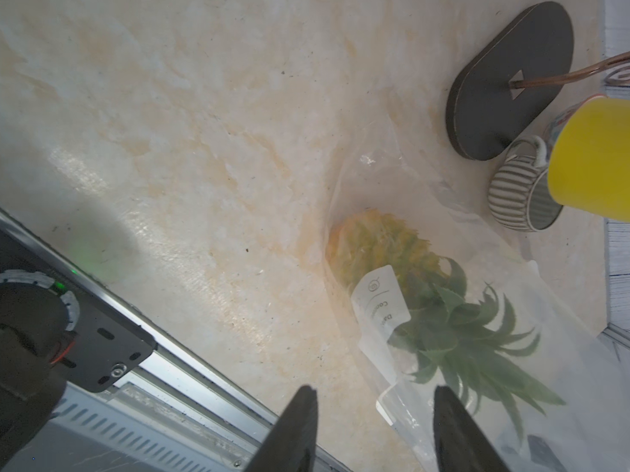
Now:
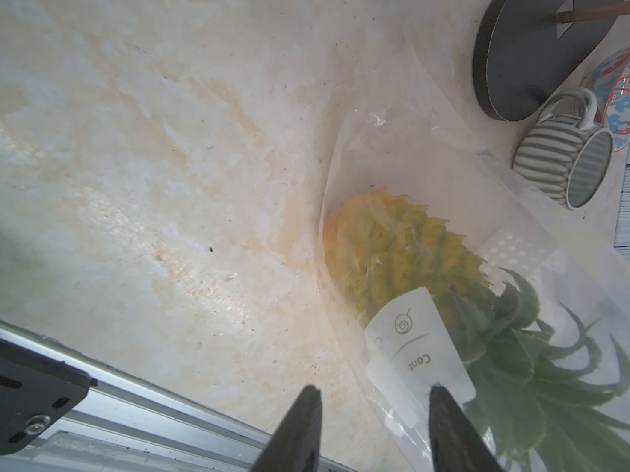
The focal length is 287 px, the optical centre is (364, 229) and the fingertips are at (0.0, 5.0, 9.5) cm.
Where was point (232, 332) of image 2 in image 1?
[256, 318]
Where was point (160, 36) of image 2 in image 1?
[229, 109]
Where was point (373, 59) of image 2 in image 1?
[367, 118]
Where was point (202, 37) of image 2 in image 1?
[253, 109]
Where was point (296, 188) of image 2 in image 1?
[310, 207]
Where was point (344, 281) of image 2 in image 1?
[339, 270]
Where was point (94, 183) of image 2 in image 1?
[178, 199]
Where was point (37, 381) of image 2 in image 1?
[124, 337]
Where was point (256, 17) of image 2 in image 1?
[288, 95]
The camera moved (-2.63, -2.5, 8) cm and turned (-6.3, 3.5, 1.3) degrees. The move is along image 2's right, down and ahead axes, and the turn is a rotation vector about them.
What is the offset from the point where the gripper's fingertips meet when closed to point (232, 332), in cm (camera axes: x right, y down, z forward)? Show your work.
Same point in image 1: (256, 318)
Lens distortion: small
Corrected for the turn = (256, 318) rotated by (6.3, -3.5, -1.3) degrees = (241, 289)
Shift in y = 289 - 332 = -43 px
Pixels from centre = 289 - 229 = 60 px
Depth = (focal length · move down - pixels from centre · move ahead) / shift = (287 · (-2.5) - 60 · 8) / (-43) = (-717.5 - 480) / (-43) = -1197.5 / (-43) = 27.8 cm
Right of the camera ≈ -12.9 cm
Down from the camera ≈ 9.3 cm
From the fingertips = (right, down, depth) - fingertips = (-12.9, 9.3, 27.8) - (0.0, 5.0, 9.5) = (-12.9, 4.3, 18.3) cm
Is that point where the fingertips would close? no
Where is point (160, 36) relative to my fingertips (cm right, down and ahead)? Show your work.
Same point in image 1: (229, 109)
Lens distortion: small
Corrected for the turn = (229, 109) rotated by (6.3, -3.5, -1.3) degrees = (195, 69)
Shift in x = 195 - 160 = 35 px
Pixels from centre = 195 - 364 = -169 px
Depth = (focal length · move right - pixels from centre · move ahead) / shift = (287 · (-2.63) - (-169) · 8) / 35 = (-754.81 - (-1352)) / 35 = 597.19 / 35 = 17.1 cm
Right of the camera ≈ -12.2 cm
Down from the camera ≈ -10.9 cm
From the fingertips = (right, down, depth) - fingertips = (-12.2, -10.9, 17.1) - (0.0, 5.0, 9.5) = (-12.2, -15.9, 7.6) cm
Is that point where the fingertips would close? no
